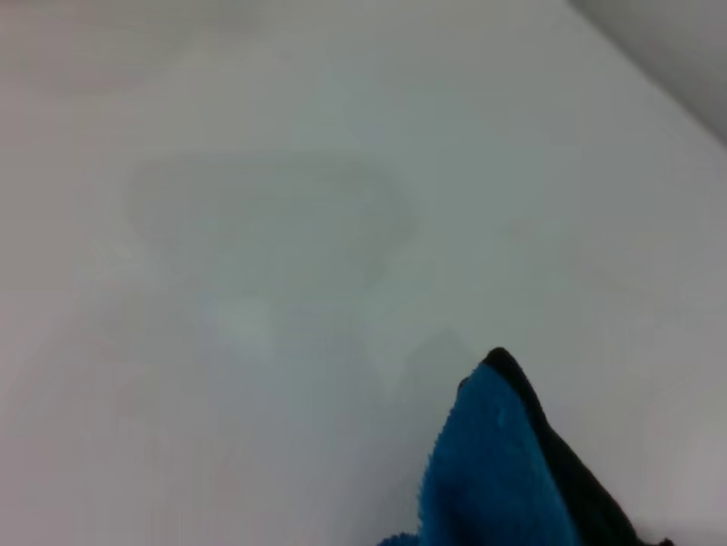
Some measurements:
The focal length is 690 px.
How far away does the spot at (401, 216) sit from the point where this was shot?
26.8 centimetres.
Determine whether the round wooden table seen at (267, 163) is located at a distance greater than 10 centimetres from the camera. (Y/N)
Not in this picture.
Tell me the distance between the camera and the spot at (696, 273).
28.0 centimetres.
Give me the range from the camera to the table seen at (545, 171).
29.3 centimetres.
